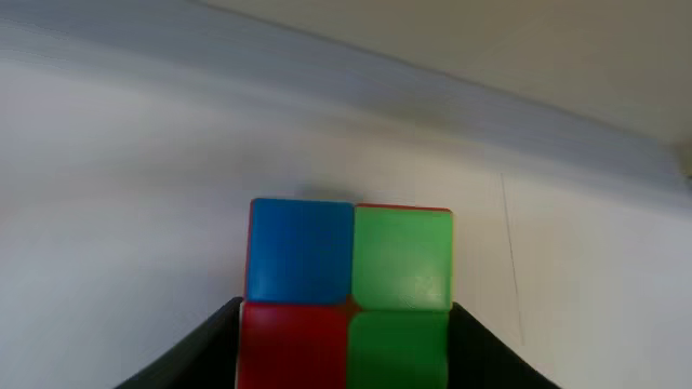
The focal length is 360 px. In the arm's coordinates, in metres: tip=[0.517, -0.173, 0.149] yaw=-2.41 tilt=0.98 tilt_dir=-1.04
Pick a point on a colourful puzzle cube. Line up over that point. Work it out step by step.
Colourful puzzle cube: pixel (348, 259)
Going straight down, the gripper lands at: (345, 306)
Error right in the picture: about -0.004 m
Error up in the picture: about 0.009 m
Picture right, in the arm's axes = (cos(yaw), sin(yaw)) = (cos(-2.41), sin(-2.41)) = (-0.744, -0.668)
Picture up, in the arm's axes = (-sin(yaw), cos(yaw)) = (0.668, -0.744)
Move = error right * picture right + error up * picture up = -0.004 * (-0.744, -0.668) + 0.009 * (0.668, -0.744) = (0.009, -0.004) m
New position = tip + move = (0.517, -0.173) + (0.009, -0.004) = (0.526, -0.177) m
Distance to move = sqrt(0.009^2 + (-0.004)^2) = 0.010 m
Lined up before the move (within 0.02 m)? 0.010 < 0.02, so yes
